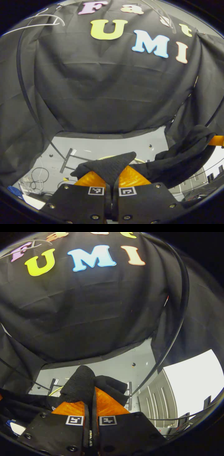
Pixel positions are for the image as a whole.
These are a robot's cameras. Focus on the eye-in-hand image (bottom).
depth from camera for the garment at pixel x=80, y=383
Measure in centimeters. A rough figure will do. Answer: 12
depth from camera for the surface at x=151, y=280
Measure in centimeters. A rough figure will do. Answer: 66
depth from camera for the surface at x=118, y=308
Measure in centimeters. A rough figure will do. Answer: 83
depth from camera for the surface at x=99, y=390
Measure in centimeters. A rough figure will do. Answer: 12
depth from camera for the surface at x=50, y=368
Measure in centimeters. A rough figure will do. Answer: 116
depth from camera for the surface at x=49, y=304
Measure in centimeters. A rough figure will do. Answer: 64
